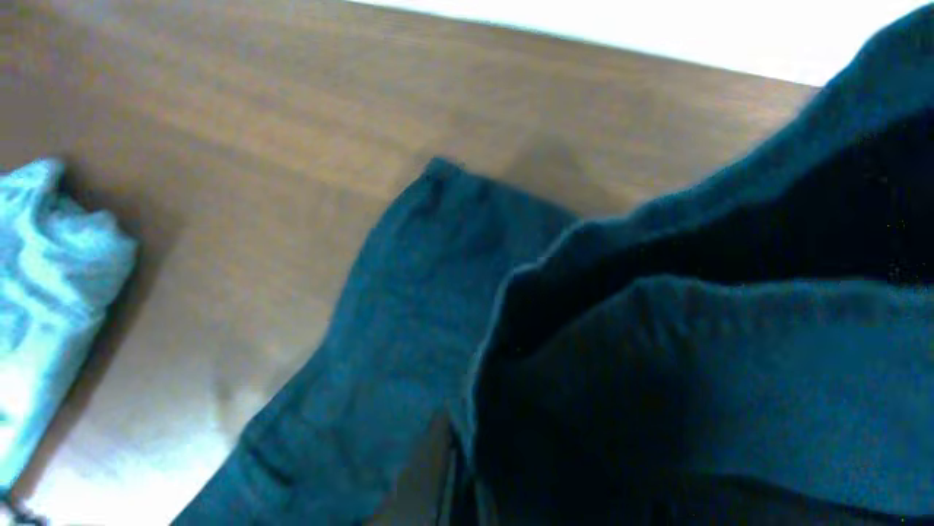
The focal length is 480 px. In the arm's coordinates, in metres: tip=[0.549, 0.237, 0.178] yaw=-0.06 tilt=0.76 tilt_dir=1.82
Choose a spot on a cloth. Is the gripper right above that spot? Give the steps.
Cloth: pixel (66, 249)
Where the gripper would land: (556, 413)
Offset right in the image ≈ -0.355 m
Offset up in the image ≈ 0.114 m
Image right, in the arm's axes = (cos(yaw), sin(yaw)) = (cos(-0.06), sin(-0.06)) = (0.998, -0.060)
Image up, in the arm's axes = (-sin(yaw), cos(yaw)) = (0.060, 0.998)
Move = offset right × image right + offset up × image up = -0.355 × (0.998, -0.060) + 0.114 × (0.060, 0.998) = (-0.347, 0.135) m
New position = tip + move = (0.549, 0.237) + (-0.347, 0.135) = (0.202, 0.372) m
Distance to move = √((-0.347)² + 0.135²) = 0.372 m
Lined up (within 0.02 m)? 0.372 ≥ 0.02, so no
